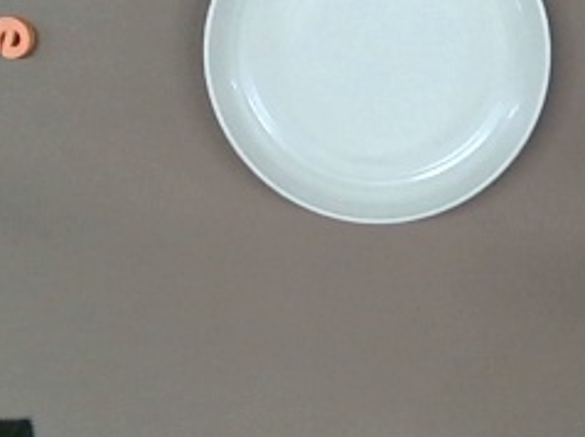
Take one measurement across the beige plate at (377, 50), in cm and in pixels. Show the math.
Real size ≈ 20.1 cm
Edge pixels: (202, 54), (551, 54)
Size in pixels = 551 - 202 = 349 px
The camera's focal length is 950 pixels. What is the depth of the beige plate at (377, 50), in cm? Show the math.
Depth = focal length · real size / size in pixels = 950 · 20.1 / 349 = 54.7 cm
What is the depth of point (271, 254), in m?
0.60
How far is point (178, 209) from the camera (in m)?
0.60
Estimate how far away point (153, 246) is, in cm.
60.5
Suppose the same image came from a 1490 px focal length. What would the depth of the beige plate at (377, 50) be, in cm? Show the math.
Depth = focal length · real size / size in pixels = 1490 · 20.1 / 349 = 85.8 cm
